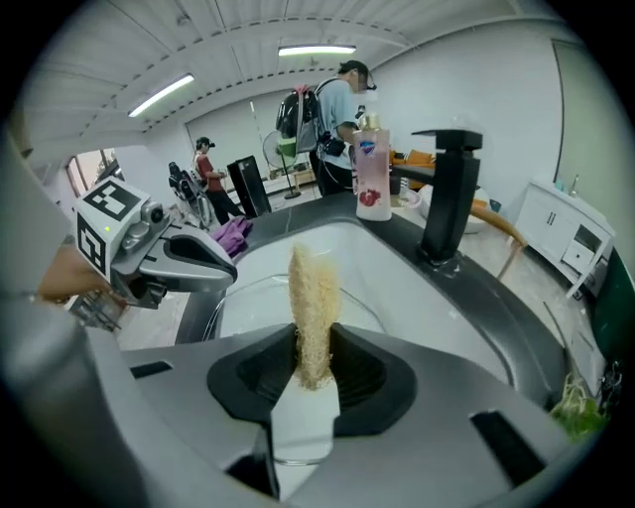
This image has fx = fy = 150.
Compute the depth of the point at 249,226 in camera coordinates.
approximately 0.43 meters
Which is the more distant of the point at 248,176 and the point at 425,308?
the point at 248,176
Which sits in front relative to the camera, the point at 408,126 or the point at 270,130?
the point at 408,126
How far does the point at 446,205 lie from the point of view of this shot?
approximately 0.15 meters
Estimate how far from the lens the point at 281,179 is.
approximately 3.71 meters
